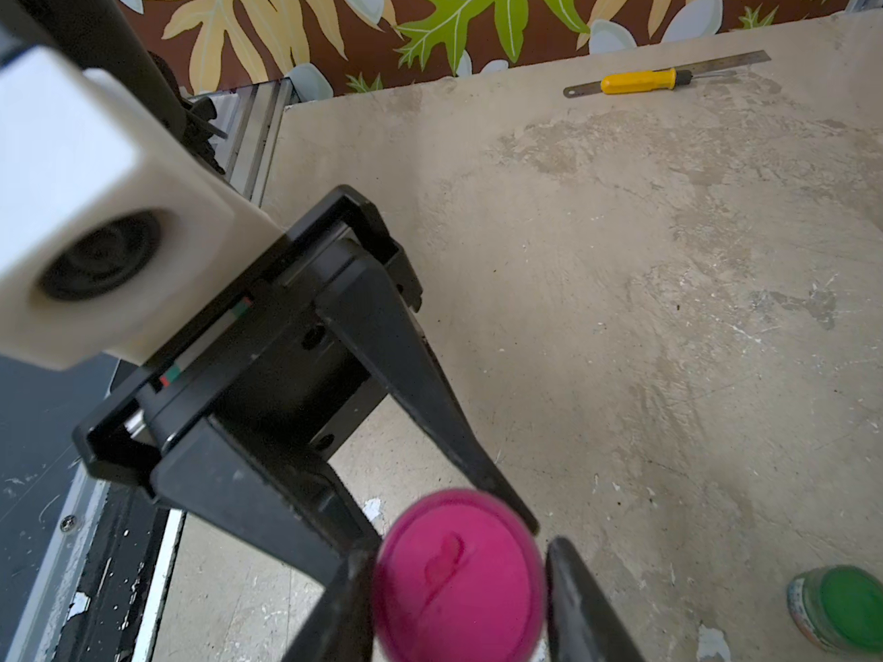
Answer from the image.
If the robot picked up the pink lid and set it down at the small green-lidded jar, would the object move farther from the camera or closer to the camera?
(A) farther
(B) closer
Answer: A
In the camera frame, which vertical direction should the end effector take to move away from the small green-lidded jar: up or down?
(A) up
(B) down
Answer: A
State whether the pink lid lies to the right or left of the small green-lidded jar as seen in the image.
(A) right
(B) left
Answer: B
